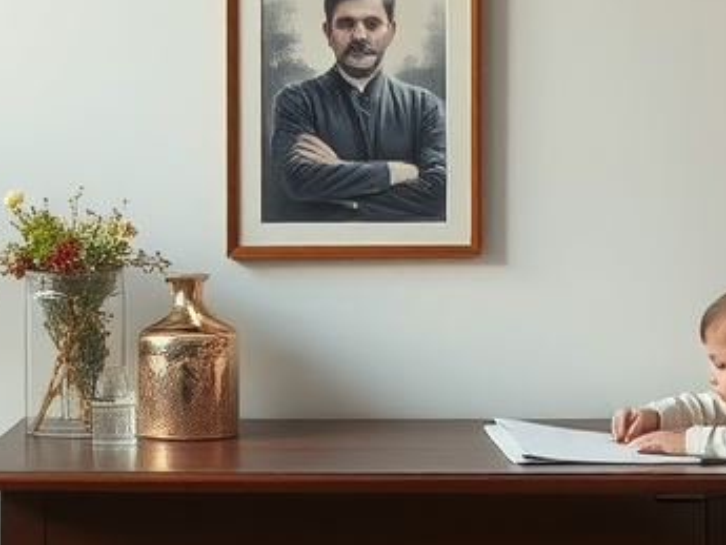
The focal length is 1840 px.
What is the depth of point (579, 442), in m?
2.674
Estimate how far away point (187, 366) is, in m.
2.787
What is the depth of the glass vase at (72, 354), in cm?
285.9
